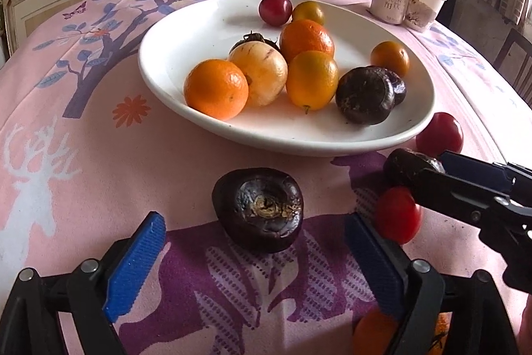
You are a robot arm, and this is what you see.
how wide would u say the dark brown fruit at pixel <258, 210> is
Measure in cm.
4.2 cm
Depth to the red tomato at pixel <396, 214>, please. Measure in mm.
113 mm
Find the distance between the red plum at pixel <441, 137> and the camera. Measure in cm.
14.1 cm
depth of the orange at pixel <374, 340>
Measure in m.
0.068 m
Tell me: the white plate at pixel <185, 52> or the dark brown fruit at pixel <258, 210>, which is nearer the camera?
The dark brown fruit
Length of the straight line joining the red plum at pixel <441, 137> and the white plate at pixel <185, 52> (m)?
0.220 m
